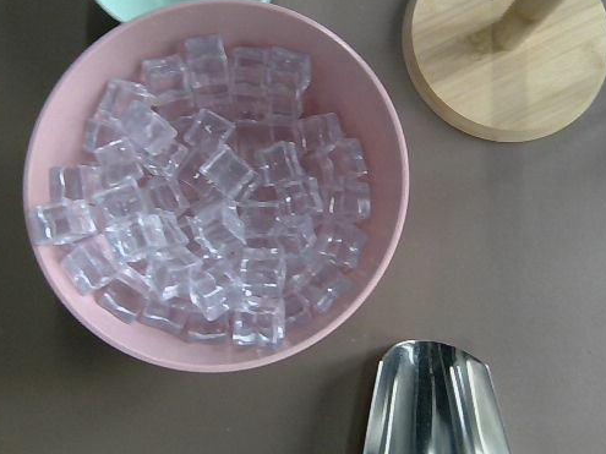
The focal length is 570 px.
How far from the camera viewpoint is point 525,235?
1.321 feet

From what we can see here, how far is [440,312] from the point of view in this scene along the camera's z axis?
39.2 centimetres

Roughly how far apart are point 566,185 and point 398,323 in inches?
6.24

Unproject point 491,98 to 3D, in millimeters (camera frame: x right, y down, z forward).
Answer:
(134, -91, 401)

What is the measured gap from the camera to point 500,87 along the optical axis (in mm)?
402

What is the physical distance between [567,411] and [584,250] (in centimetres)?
11.2

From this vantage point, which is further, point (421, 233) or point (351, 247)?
point (421, 233)

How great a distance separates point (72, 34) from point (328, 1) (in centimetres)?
18.8

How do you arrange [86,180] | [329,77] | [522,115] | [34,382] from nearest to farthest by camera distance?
[86,180] < [329,77] < [34,382] < [522,115]

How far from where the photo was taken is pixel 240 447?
373 millimetres

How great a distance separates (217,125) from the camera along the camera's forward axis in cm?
34.6

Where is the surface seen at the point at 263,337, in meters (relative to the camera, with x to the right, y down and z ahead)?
(-0.021, 0.060, 0.307)

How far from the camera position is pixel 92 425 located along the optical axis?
37.1 centimetres

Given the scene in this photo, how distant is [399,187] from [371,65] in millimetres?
146

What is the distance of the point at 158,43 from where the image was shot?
12.33 inches

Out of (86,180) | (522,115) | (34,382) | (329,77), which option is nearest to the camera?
(86,180)

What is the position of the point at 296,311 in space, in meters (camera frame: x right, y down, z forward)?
(-0.003, 0.047, 0.315)

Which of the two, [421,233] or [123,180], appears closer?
[123,180]

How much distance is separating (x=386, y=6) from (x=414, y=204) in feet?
0.49

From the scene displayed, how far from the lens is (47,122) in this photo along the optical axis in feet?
0.94

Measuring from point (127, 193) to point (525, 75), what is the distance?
286 mm

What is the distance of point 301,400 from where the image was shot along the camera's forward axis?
1.243 feet

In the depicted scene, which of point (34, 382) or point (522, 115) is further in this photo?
point (522, 115)
